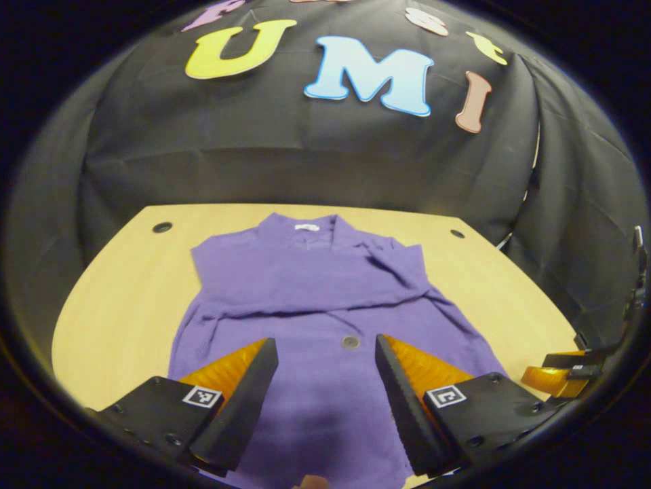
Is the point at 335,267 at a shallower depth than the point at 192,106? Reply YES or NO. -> YES
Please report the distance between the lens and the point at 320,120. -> 50.4cm
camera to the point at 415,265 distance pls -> 37.8cm
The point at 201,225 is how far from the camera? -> 48.0cm
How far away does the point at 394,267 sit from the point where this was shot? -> 35.9cm
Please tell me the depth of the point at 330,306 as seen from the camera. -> 29.1cm
